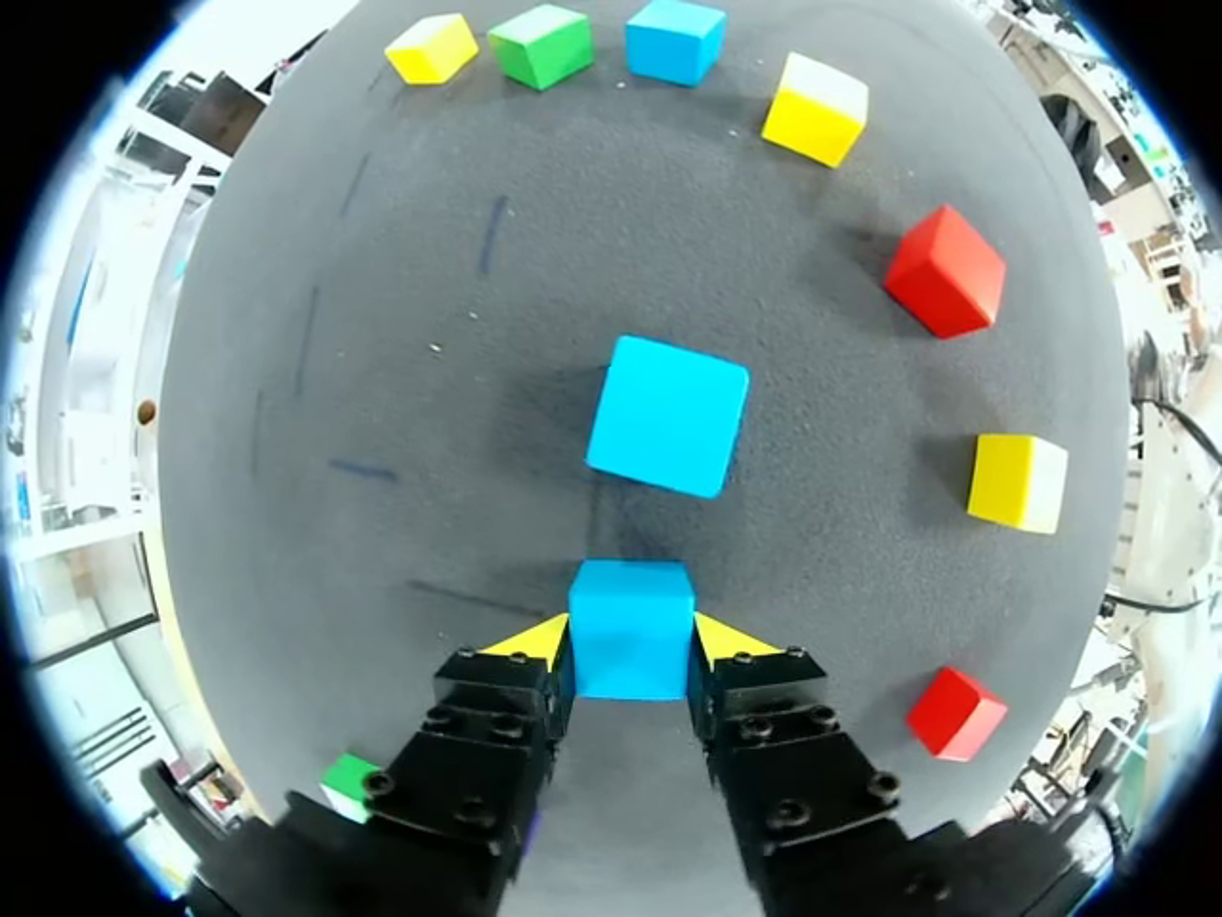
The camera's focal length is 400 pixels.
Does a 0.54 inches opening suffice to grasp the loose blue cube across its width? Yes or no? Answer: No
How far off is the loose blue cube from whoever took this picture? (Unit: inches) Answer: 3.3
